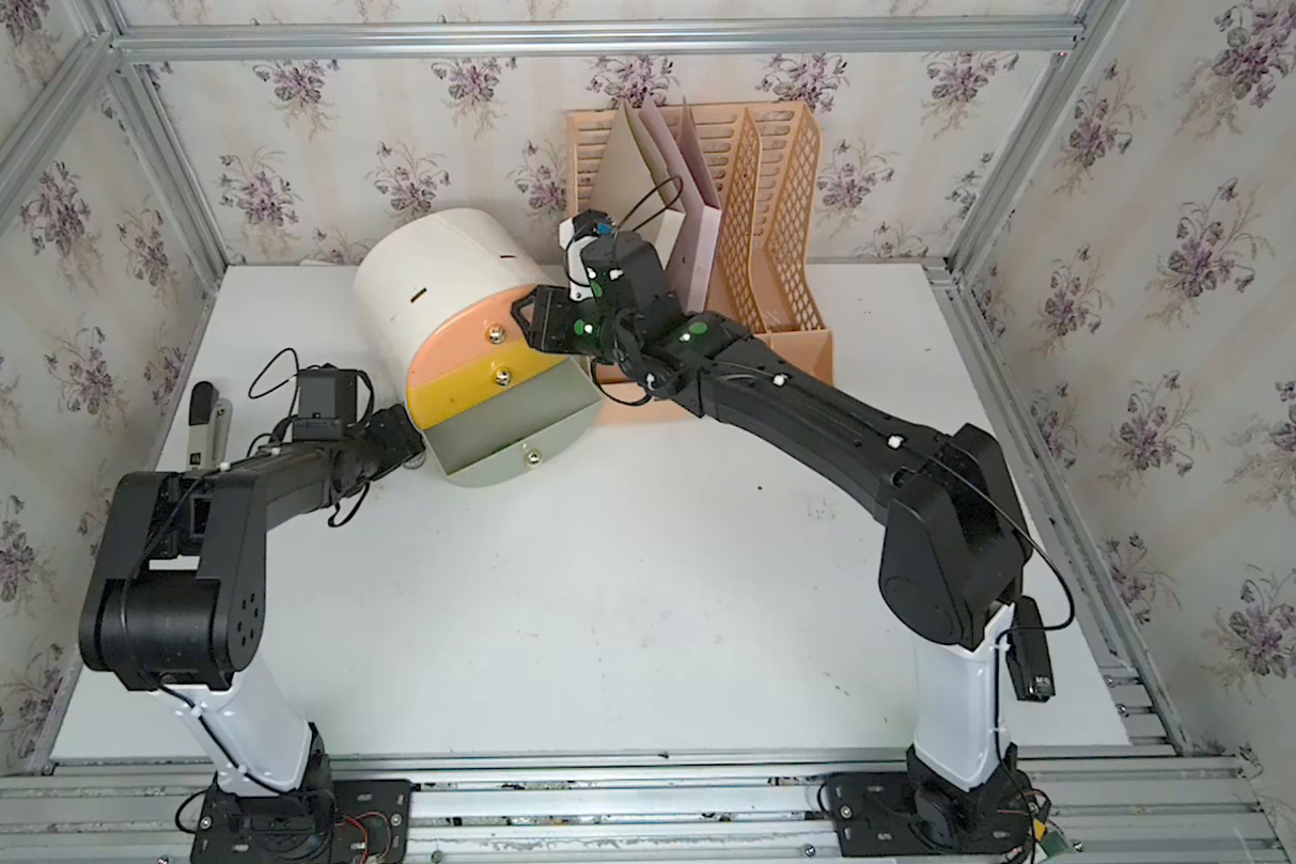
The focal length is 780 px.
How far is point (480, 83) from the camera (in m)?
1.051
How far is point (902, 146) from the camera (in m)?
1.133
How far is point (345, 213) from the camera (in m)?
1.203
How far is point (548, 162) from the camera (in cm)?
114.9
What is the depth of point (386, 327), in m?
0.930
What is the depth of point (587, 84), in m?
1.052
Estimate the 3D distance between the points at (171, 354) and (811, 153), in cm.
94.6
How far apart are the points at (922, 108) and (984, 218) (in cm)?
22.5
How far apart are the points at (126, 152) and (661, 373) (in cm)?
82.0
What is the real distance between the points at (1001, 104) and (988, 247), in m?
0.243
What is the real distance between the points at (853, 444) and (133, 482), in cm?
48.6
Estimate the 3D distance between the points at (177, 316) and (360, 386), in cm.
48.1
